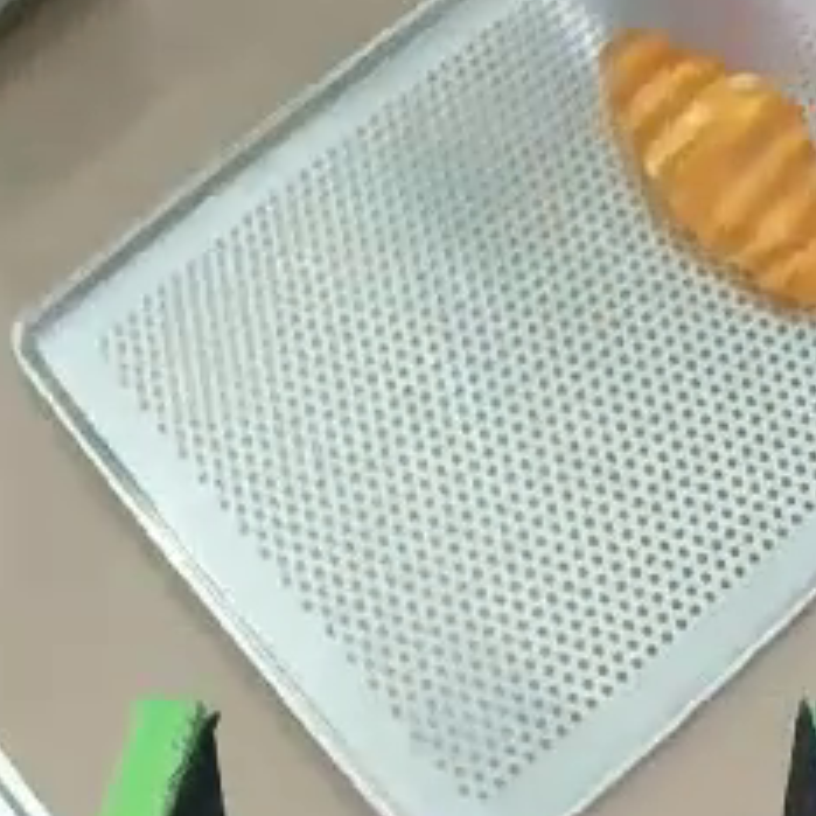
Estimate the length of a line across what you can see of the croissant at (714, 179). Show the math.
Physical size ≈ 7.7 cm
Edges: (668, 226), (794, 100)
Apparent size = √((794 - 668)² + (226 - 100)²) = 178 px
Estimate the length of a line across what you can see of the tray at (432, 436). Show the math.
Physical size ≈ 31.0 cm
Edges: (355, 57), (808, 600)
Apparent size = √((808 - 355)² + (600 - 57)²) = 707 px
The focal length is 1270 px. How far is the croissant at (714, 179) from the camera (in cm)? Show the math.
Depth = focal length · physical size / apparent size = 1270 · 7.7 / 178 = 54.9 cm
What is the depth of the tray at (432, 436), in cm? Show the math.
Depth = focal length · physical size / apparent size = 1270 · 31.0 / 707 = 55.7 cm
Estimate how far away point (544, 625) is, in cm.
50.7
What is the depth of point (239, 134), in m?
0.556
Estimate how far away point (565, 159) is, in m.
0.553
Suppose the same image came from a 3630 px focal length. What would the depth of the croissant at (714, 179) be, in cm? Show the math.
Depth = focal length · physical size / apparent size = 3630 · 7.7 / 178 = 157.0 cm
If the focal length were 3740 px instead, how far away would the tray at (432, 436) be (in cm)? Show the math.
Depth = focal length · physical size / apparent size = 3740 · 31.0 / 707 = 164.0 cm
